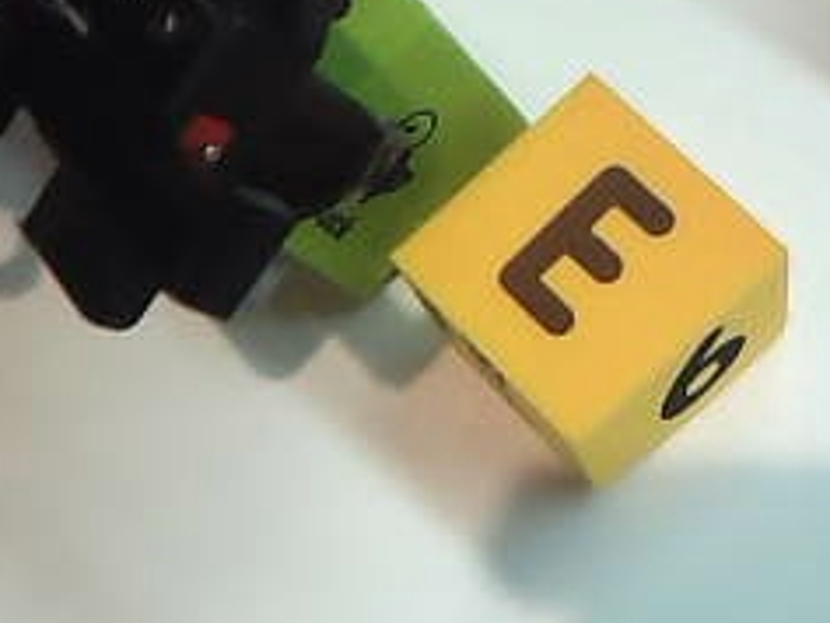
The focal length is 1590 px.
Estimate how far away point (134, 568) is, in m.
0.339
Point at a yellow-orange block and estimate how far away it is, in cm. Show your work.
Pixel: (604, 278)
Endpoints: (494, 159), (709, 390)
Size in pixels = √((709 − 494)² + (390 − 159)²) = 316 px
Physical size ≈ 5.9 cm
Distance = focal length × physical size ÷ size in pixels = 1590 × 5.9 ÷ 316 = 29.7 cm
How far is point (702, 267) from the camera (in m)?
0.274
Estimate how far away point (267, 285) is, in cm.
34.8
